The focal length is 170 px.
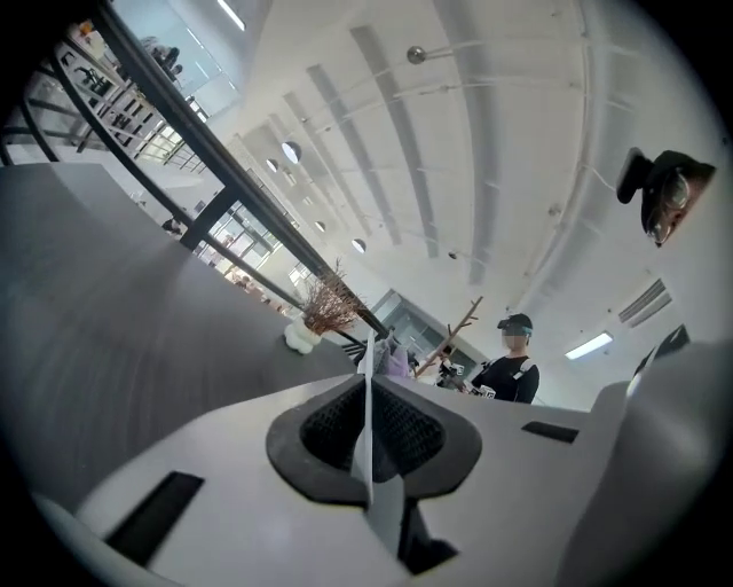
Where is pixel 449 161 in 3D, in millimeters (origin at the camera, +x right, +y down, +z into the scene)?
(1428, -2189, 2388)

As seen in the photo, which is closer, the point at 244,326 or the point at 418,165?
the point at 244,326

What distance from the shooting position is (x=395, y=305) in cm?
590.5

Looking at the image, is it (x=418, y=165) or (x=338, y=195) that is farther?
(x=338, y=195)

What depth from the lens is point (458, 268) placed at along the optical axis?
4506mm

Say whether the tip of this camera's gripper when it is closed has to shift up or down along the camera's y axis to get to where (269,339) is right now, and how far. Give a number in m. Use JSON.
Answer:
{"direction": "down", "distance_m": 0.081}

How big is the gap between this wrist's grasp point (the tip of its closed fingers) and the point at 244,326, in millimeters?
395

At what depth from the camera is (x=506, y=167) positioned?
5.540 feet

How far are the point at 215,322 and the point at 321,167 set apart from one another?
21.030 feet

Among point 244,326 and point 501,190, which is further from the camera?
point 501,190

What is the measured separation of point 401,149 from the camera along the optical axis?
269.9cm

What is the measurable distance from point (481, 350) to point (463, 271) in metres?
2.112

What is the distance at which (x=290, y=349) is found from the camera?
1.549 ft

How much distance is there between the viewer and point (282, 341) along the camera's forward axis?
1.546 ft

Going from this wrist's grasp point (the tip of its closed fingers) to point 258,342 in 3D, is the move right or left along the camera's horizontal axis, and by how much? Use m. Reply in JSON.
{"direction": "left", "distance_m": 0.264}

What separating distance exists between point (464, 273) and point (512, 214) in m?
2.301

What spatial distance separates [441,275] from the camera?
4830 mm

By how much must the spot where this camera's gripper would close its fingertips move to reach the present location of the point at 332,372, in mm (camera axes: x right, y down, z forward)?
(-125, 241, 468)

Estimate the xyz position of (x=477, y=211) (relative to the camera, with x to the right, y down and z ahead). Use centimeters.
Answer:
(193.5, -135.6, 256.6)

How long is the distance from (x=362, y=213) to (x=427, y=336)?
16.055 ft

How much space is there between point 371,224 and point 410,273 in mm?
2367

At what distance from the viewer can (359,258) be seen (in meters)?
6.409

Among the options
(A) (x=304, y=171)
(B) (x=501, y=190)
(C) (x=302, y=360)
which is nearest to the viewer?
(C) (x=302, y=360)

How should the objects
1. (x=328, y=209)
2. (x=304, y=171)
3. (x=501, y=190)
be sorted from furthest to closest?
(x=328, y=209) > (x=304, y=171) > (x=501, y=190)

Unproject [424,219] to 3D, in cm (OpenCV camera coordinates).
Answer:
(147.1, -175.5, 405.5)

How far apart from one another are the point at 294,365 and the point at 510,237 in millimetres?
3600

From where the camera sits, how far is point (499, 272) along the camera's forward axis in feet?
10.674
